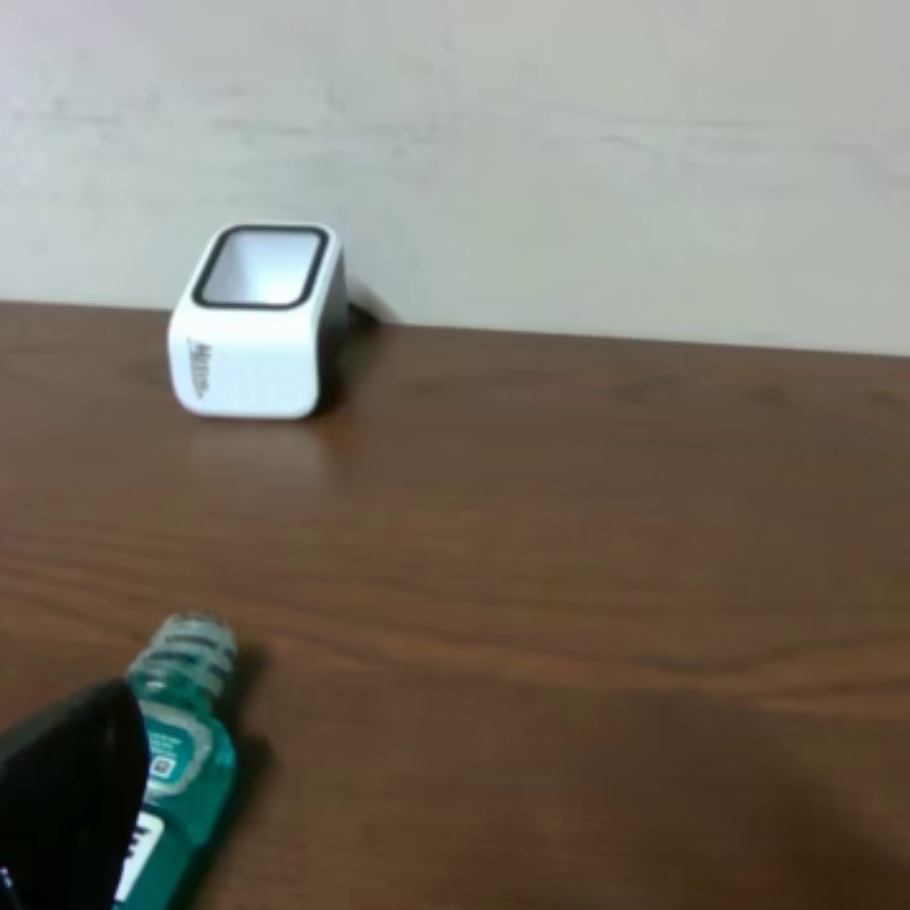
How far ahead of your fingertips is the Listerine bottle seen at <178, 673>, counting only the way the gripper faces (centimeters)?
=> 15.1 centimeters
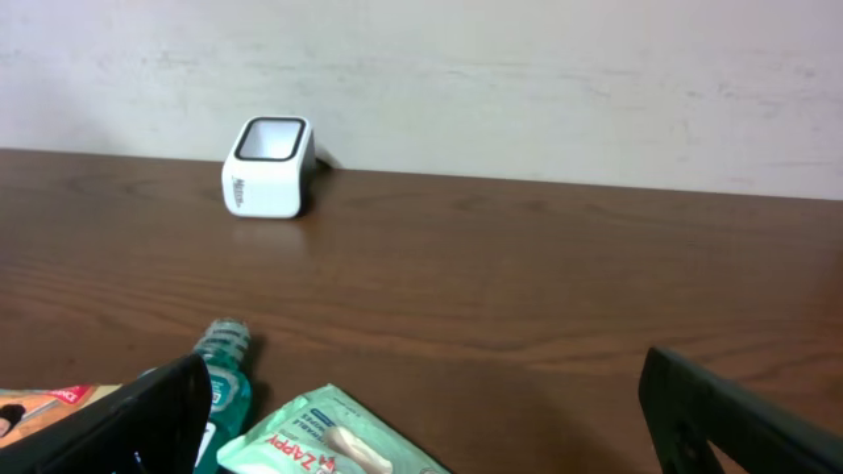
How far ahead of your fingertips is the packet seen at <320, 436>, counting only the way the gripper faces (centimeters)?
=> 8.9 centimeters
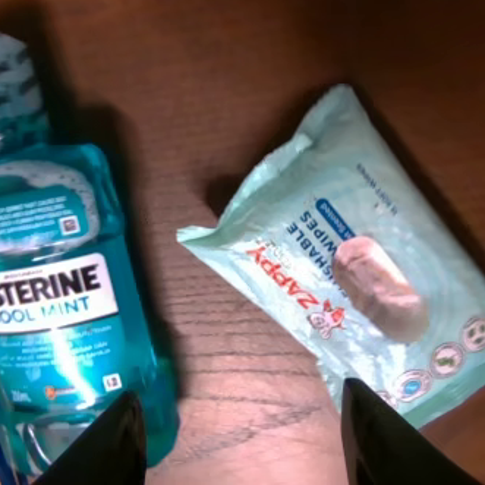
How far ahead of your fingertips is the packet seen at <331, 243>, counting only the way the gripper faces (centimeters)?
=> 8.0 centimeters
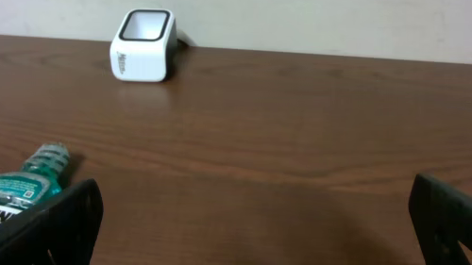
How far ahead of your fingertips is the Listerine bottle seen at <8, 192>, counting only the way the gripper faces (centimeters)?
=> 11.4 centimeters
